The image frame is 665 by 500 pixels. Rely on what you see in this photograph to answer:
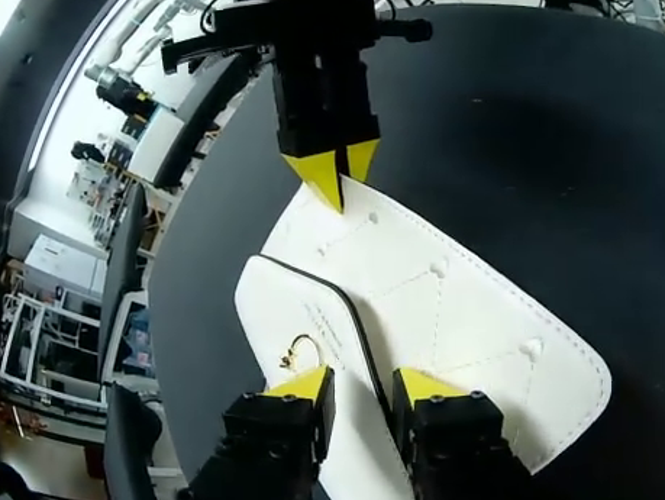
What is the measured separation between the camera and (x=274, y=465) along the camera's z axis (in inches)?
2.54

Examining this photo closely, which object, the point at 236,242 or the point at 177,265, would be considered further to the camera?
the point at 177,265

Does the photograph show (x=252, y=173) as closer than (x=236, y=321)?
No

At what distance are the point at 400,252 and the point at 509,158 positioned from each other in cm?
10.8

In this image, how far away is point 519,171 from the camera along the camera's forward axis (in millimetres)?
158

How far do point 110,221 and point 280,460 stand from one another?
5581mm

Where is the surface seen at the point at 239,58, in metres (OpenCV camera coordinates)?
(-0.438, -0.863, 1.151)

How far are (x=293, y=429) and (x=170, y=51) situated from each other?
151mm

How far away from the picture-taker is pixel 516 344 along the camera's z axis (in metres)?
0.083

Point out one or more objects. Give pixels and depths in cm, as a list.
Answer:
- small gold clasp [300, 350]: 14.9 cm

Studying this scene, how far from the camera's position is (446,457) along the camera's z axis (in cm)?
6.0

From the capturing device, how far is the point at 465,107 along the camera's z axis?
20.2 centimetres

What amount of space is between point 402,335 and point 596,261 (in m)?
0.109

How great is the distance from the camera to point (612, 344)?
0.094 m

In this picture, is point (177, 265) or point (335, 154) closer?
point (335, 154)

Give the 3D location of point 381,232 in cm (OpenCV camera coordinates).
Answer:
(2.3, -0.8, 14.2)

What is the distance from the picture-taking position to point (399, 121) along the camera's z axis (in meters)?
0.245

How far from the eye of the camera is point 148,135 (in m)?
1.220
